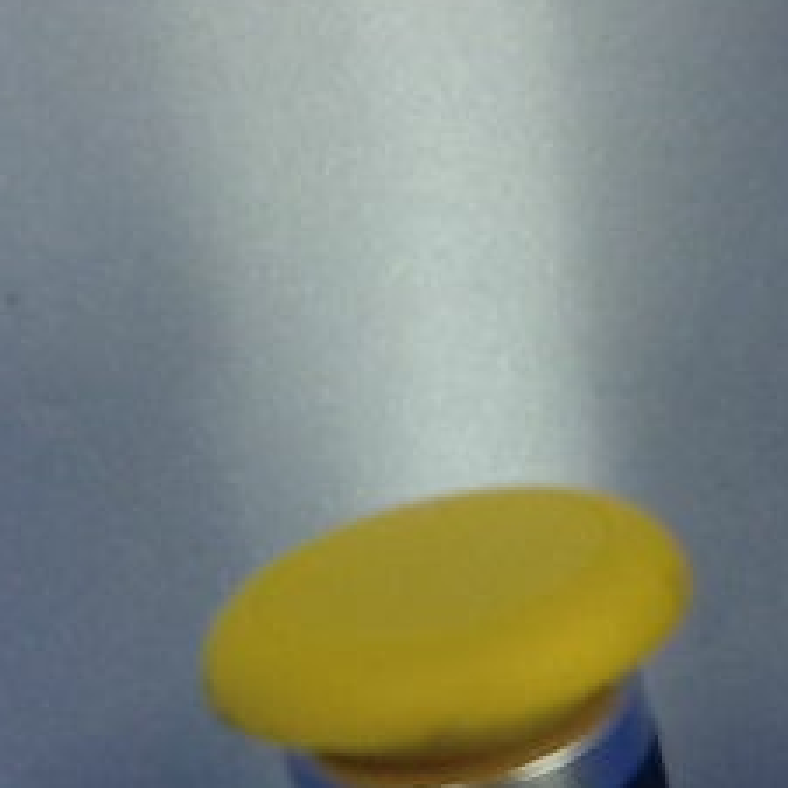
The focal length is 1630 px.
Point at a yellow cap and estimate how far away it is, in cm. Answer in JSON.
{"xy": [457, 625], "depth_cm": 13.8}
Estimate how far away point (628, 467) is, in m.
0.182
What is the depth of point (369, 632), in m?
0.140
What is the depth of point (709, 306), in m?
0.181
